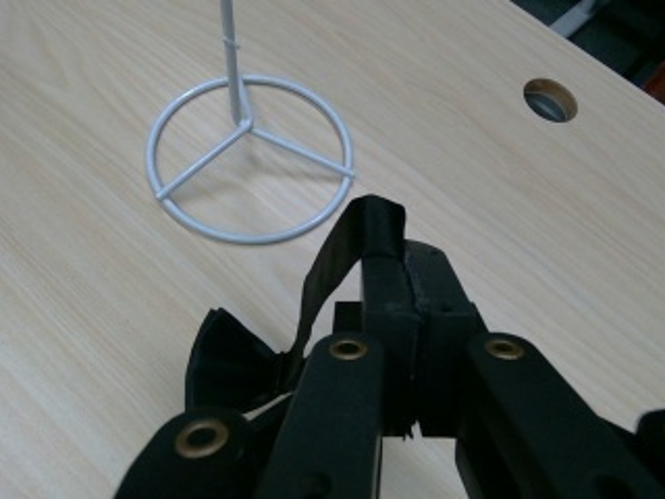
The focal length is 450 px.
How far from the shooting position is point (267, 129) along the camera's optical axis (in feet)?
1.064

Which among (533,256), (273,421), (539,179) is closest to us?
(273,421)

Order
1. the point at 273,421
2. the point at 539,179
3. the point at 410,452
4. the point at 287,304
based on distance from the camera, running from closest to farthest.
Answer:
1. the point at 273,421
2. the point at 410,452
3. the point at 287,304
4. the point at 539,179

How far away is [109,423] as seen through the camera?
0.768 ft

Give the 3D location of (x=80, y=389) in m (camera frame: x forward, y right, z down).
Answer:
(0.239, -0.129, 0.072)

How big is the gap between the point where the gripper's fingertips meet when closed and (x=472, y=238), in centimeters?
21.0

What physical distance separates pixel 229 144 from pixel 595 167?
0.280 meters

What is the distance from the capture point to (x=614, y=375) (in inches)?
10.77

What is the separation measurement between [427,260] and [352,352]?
0.120ft

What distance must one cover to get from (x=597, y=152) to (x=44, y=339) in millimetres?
404

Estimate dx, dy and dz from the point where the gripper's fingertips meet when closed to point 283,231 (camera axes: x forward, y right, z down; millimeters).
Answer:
(176, -46, -18)

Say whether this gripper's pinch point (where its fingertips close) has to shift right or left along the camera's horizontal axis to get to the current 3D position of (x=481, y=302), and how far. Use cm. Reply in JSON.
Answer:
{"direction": "right", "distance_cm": 8.0}

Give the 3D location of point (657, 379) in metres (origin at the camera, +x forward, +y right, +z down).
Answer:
(0.276, 0.208, 0.083)

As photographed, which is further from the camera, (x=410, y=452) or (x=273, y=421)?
(x=410, y=452)

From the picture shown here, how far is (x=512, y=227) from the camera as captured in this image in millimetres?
313

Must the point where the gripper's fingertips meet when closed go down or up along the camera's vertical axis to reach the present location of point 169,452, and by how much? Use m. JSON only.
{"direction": "down", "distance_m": 0.018}

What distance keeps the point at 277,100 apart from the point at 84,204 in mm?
148

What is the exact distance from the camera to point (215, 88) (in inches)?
13.19

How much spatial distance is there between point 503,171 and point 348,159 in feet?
0.393

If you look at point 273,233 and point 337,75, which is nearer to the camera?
point 273,233

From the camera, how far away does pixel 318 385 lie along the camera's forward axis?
64 millimetres

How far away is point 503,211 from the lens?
31.8cm

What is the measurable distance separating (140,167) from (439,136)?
21.3 centimetres

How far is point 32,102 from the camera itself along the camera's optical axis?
1.021ft

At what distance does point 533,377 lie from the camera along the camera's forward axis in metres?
0.063

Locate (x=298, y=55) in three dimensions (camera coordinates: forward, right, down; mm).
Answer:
(359, -27, -154)

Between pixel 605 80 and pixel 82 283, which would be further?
pixel 605 80
